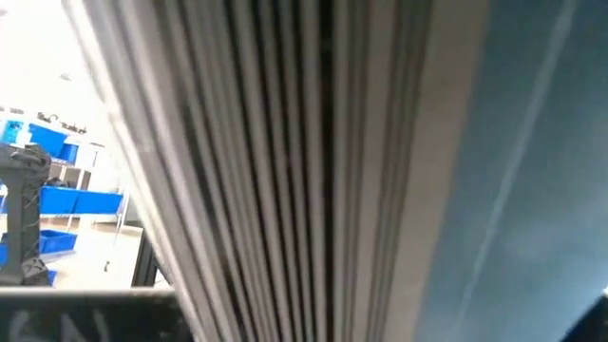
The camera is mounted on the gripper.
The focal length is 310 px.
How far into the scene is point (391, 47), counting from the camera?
1.8 inches.
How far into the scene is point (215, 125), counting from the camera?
2.0 inches.
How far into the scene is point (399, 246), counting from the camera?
2.2 inches.
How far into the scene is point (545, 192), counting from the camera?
2.0 inches.
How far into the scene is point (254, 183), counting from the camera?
2.1 inches.
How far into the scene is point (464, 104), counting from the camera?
1.8 inches.
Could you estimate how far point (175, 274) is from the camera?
2.4 inches.
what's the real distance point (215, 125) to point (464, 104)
1.5 inches.
